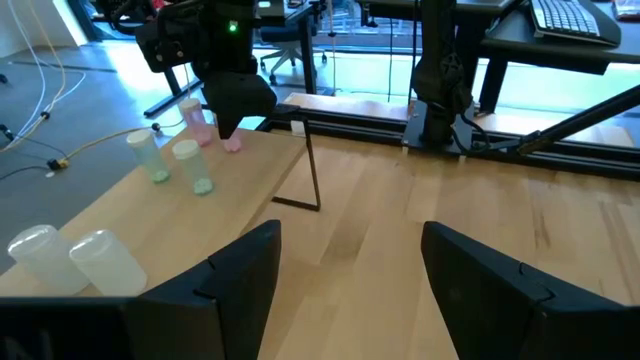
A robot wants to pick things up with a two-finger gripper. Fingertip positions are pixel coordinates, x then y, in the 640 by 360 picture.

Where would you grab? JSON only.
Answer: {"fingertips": [[173, 176], [215, 161]]}

